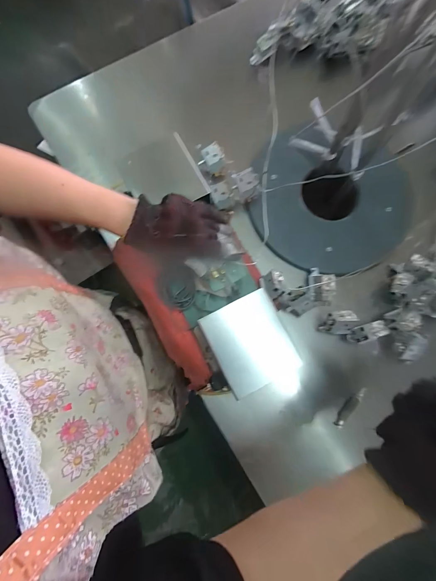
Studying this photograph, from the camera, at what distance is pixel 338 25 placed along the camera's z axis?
0.558m

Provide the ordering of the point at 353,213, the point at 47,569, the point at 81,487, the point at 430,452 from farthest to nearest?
1. the point at 353,213
2. the point at 430,452
3. the point at 81,487
4. the point at 47,569

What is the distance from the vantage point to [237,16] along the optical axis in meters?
0.575

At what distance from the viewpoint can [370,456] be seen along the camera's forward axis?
0.294 m

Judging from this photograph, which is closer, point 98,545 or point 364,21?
point 98,545

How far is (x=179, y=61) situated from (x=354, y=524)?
847 mm

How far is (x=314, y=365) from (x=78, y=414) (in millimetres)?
400

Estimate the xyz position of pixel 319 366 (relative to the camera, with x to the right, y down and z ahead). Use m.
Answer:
(0.185, 0.139, 0.481)

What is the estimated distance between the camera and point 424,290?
1.438 ft

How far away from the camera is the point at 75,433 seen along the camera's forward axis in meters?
0.204

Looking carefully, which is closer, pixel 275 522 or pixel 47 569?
pixel 47 569

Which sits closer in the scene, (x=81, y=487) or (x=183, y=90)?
(x=81, y=487)

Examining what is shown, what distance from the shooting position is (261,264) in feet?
1.649

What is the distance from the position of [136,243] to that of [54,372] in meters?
0.192

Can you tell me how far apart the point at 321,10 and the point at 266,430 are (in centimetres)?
84.1

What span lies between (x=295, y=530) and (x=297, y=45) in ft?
2.773

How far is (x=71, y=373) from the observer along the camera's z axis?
0.708ft

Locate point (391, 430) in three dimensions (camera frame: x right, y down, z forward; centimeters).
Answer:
(19.8, 15.9, 29.8)

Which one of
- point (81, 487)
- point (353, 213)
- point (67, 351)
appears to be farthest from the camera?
point (353, 213)

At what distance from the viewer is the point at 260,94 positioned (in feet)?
2.009

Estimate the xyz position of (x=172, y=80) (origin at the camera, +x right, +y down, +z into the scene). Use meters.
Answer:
(-0.108, -0.497, 0.621)

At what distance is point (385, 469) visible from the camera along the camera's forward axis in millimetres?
279

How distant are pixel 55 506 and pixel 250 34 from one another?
819mm
